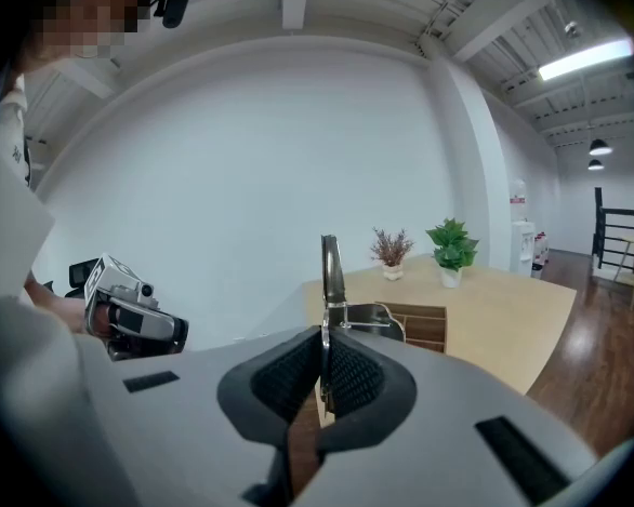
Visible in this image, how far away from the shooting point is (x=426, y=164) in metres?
1.01

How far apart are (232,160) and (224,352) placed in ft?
3.66

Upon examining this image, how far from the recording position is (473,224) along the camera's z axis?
40.64 inches

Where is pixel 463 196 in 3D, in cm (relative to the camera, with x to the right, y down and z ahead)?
(126.1, -48.6, 105.7)

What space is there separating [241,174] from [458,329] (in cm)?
123.6

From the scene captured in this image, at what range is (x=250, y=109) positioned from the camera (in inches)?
32.03

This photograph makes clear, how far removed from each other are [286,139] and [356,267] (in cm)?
94.4

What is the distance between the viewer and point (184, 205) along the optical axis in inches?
34.30

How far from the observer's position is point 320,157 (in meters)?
0.93

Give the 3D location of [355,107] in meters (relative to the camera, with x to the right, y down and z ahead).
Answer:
(0.259, -1.025, 0.885)

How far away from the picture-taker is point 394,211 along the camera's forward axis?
104.0 cm

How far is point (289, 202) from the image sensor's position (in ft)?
3.12

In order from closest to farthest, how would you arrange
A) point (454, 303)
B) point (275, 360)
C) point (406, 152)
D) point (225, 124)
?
1. point (275, 360)
2. point (454, 303)
3. point (225, 124)
4. point (406, 152)

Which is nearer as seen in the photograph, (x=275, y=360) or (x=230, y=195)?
(x=275, y=360)

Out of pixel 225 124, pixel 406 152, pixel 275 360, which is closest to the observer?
pixel 275 360

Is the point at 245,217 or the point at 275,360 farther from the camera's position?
the point at 245,217

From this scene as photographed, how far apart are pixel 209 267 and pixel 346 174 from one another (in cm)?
106.3

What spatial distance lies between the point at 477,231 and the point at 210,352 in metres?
1.69

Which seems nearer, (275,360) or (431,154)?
(275,360)

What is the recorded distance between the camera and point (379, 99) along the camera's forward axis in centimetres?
88.9

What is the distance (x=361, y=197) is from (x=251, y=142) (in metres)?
0.79

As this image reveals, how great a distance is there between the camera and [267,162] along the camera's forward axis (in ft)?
2.94

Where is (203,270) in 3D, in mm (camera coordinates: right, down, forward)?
(-735, 117, 952)
